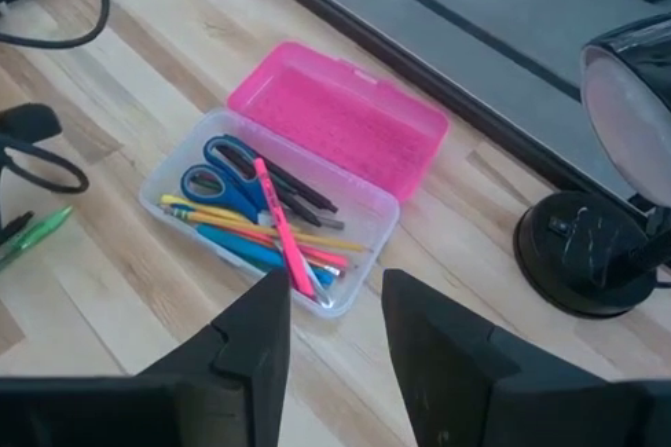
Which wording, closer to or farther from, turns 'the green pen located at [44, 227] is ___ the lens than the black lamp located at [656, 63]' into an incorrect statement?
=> closer to
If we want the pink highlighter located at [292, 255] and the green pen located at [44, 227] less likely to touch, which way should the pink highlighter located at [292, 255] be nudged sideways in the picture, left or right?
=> right
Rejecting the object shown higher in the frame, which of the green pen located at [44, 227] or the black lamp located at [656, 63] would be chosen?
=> the green pen
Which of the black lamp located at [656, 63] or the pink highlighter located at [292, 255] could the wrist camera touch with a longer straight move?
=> the pink highlighter
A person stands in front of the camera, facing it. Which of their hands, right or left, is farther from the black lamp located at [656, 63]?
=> right
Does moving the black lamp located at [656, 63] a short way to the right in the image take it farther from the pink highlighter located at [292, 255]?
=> yes
